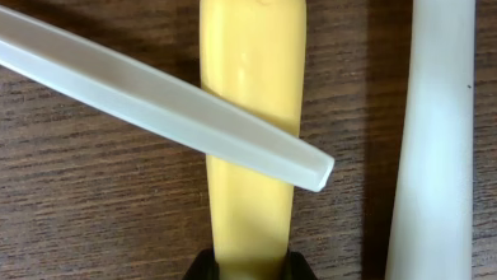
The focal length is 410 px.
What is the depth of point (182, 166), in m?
0.093
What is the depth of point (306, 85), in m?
0.092
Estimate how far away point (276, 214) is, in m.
0.088
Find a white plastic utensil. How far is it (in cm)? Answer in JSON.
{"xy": [68, 63], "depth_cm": 8.0}
